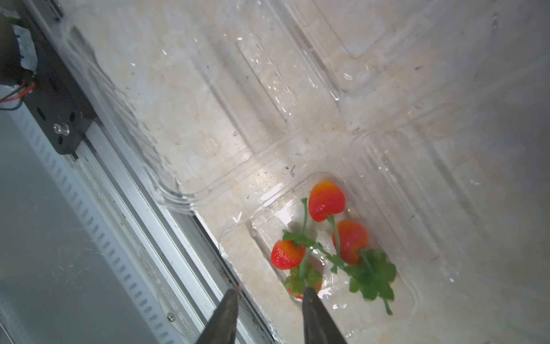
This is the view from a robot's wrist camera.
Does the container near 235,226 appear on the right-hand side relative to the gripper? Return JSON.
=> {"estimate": false}
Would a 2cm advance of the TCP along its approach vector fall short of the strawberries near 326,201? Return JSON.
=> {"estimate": true}
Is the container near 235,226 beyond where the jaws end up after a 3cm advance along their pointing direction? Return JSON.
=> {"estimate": true}
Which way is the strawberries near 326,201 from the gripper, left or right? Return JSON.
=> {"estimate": "right"}
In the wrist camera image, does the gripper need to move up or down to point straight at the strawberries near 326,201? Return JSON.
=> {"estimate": "up"}
